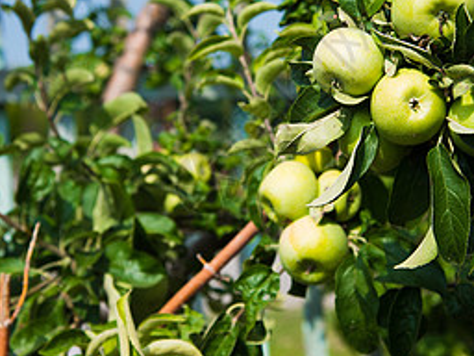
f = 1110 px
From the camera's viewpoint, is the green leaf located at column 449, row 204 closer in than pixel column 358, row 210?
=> Yes.
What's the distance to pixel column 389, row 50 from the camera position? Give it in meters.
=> The depth is 0.913 meters.
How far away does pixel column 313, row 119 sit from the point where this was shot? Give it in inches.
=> The depth is 37.7 inches.
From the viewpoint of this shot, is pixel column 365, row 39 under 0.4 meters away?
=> No.
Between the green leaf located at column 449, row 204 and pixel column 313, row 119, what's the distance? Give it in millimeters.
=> Close to 160 millimeters.
